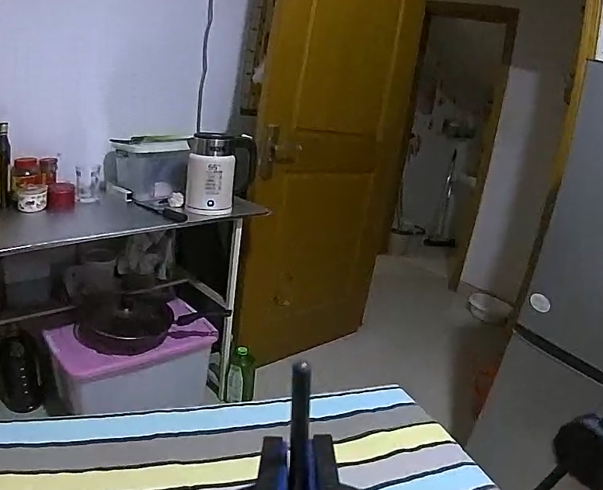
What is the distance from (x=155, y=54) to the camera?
1.558 metres

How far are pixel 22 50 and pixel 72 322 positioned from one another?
35.88 inches

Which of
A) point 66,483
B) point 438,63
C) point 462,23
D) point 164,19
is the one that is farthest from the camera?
point 438,63

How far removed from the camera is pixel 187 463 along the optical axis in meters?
0.499

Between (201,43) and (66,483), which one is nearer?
(66,483)

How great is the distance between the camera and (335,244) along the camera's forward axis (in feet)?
6.682

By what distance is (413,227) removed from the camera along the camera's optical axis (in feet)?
12.867

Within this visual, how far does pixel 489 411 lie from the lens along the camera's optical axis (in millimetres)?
1295

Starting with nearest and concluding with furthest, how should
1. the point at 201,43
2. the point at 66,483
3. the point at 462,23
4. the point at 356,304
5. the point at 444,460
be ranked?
the point at 66,483
the point at 444,460
the point at 201,43
the point at 356,304
the point at 462,23

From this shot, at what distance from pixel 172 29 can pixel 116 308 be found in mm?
1005

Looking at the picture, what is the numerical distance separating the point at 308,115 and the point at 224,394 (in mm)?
1051

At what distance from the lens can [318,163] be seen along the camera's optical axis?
5.901 feet

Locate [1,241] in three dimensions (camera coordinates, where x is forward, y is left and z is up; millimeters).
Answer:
(1020, 739, 36)

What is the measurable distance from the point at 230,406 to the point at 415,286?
2.661 m

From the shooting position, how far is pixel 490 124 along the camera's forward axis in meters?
2.906

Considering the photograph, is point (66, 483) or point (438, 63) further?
point (438, 63)

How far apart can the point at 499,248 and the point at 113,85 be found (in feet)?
8.182

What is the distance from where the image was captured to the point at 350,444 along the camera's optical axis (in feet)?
1.883

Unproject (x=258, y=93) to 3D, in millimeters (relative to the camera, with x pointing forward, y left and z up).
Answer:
(1632, 148, 540)

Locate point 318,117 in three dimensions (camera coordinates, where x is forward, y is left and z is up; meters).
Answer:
(1.724, -0.061, 0.472)

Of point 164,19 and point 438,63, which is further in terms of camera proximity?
point 438,63

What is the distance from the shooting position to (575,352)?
3.593 ft

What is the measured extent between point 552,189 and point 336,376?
1.164 meters
